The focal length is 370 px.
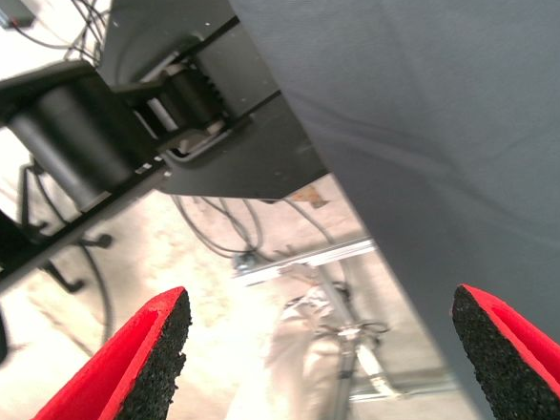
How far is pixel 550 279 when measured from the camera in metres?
0.212

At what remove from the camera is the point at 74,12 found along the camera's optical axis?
117.8 cm

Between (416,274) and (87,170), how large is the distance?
1.217 feet

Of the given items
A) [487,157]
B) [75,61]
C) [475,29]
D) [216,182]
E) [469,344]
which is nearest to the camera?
[469,344]

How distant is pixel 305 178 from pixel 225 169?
0.654 ft

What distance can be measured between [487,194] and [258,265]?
1.245 metres

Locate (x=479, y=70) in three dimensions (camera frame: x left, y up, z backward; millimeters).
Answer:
(-96, 67, -172)

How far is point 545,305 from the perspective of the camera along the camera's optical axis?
22.1cm

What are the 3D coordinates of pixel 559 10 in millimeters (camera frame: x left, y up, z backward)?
(-121, 86, -154)

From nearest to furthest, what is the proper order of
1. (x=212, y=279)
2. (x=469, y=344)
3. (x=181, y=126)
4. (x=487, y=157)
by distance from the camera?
(x=469, y=344) → (x=487, y=157) → (x=181, y=126) → (x=212, y=279)

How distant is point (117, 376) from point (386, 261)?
0.632 ft

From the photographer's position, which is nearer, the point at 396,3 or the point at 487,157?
the point at 396,3

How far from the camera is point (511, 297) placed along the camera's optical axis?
0.736 ft

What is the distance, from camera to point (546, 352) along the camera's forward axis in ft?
0.224

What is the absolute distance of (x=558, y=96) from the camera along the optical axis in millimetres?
168

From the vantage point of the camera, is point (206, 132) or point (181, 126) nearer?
point (181, 126)

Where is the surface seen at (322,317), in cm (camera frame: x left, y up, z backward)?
(-16.6, -41.2, -141.0)

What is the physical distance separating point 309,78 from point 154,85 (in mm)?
560

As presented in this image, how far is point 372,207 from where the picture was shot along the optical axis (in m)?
0.221

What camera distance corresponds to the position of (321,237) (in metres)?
1.322

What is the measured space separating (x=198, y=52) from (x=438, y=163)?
0.755 meters

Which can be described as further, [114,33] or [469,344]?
[114,33]

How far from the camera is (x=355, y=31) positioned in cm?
18.0
